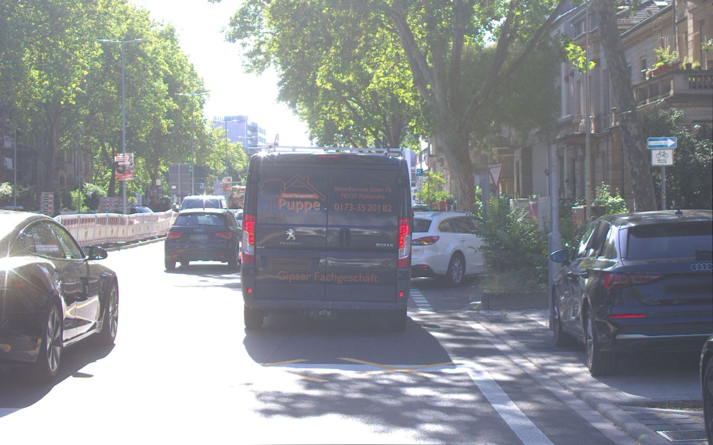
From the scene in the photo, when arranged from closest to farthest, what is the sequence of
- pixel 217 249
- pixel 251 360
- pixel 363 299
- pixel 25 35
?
pixel 251 360, pixel 363 299, pixel 217 249, pixel 25 35

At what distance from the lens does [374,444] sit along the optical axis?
8241 millimetres

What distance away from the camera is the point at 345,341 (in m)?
14.4

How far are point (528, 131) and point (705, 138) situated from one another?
17.2 ft

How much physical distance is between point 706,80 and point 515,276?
2256cm

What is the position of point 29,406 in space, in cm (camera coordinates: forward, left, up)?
(952, 242, -141)

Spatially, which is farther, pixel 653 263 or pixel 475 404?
pixel 653 263

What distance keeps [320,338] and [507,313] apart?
181 inches

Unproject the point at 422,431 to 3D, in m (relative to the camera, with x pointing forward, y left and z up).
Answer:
(8.61, -0.46, -1.44)

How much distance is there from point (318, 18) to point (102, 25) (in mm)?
37245

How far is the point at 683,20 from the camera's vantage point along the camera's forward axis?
50.2 m

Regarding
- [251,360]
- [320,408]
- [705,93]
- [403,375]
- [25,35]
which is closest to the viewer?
[320,408]

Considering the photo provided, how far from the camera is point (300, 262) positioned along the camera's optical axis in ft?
47.5

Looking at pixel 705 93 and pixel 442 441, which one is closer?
pixel 442 441

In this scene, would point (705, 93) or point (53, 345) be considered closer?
point (53, 345)

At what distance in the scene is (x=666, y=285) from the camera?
10.6 m

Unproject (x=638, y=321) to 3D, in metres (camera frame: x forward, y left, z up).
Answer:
(10.54, -2.36, -0.85)

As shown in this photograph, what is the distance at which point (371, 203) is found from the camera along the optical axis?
14.7m

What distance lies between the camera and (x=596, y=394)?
406 inches

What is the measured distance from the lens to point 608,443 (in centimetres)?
829

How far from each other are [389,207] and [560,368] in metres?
3.44

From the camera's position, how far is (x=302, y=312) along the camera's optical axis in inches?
577

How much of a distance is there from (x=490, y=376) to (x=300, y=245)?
3.71m
